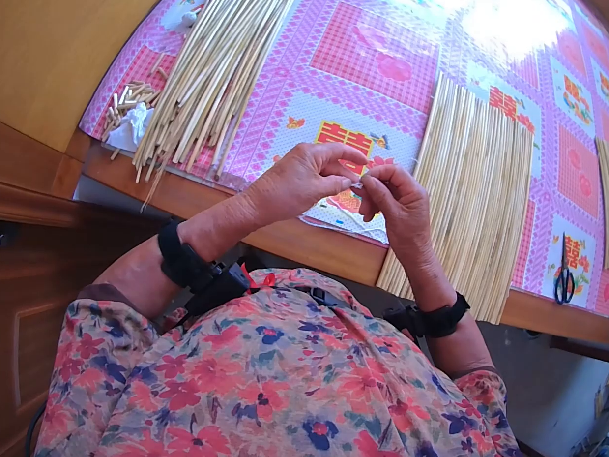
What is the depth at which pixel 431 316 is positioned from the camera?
1.071ft

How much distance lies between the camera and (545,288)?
0.612m

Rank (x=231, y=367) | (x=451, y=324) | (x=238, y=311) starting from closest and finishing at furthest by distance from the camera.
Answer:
1. (x=231, y=367)
2. (x=238, y=311)
3. (x=451, y=324)

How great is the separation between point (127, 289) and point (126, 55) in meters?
0.516

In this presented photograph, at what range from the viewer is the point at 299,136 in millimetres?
577

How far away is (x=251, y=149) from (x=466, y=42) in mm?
671

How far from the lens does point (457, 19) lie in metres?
0.641

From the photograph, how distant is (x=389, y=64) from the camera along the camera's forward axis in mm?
609

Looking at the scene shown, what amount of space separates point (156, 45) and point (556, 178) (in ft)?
3.671

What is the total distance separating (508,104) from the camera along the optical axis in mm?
645

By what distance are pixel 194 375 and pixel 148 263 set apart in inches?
4.84

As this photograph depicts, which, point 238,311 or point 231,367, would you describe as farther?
point 238,311

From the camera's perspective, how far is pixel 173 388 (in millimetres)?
169

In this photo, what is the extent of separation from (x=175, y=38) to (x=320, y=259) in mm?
582

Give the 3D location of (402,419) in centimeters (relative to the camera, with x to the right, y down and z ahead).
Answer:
(6.8, 13.7, 17.7)

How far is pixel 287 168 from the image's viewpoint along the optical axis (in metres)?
0.280

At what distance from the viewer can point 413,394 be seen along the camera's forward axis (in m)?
0.199

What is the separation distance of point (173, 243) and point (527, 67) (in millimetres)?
1066

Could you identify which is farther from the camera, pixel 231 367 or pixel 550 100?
pixel 550 100

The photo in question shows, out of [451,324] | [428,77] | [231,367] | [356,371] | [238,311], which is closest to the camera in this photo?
[231,367]

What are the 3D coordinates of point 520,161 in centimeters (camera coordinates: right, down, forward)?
(55.8, -16.3, 62.2)

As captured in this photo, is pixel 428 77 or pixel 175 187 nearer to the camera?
pixel 175 187

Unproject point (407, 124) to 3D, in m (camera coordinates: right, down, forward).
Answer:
(0.223, -0.224, 0.602)
